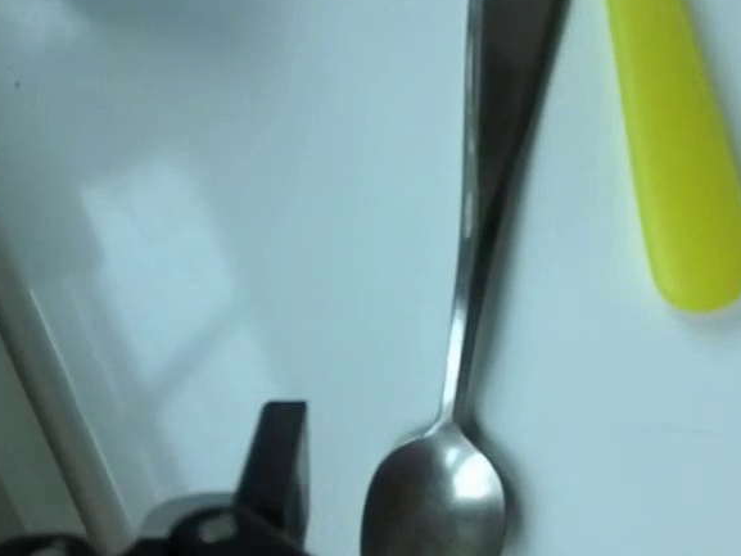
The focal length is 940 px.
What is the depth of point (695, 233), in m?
0.202
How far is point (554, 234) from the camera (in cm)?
21.1
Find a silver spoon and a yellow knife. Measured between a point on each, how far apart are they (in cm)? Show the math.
Silver spoon: pixel (469, 286), depth: about 21.3 cm
Yellow knife: pixel (673, 126), depth: about 19.5 cm
Gap in the image plane: about 5.2 cm
Depth gap = 21.3 - 19.5 = 1.8 cm
Total distance = sqrt(gap in the image plane^2 + depth gap^2) = sqrt(5.2^2 + 1.8^2) = 5.5 cm
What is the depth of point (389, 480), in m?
0.234
